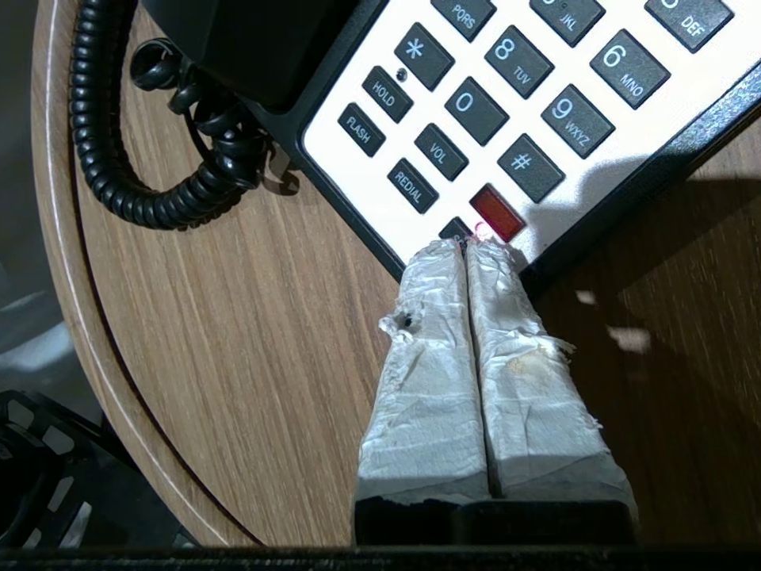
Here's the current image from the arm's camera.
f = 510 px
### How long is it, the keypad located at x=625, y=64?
roughly 1.5cm

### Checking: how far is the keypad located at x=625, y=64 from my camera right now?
roughly 11.5cm

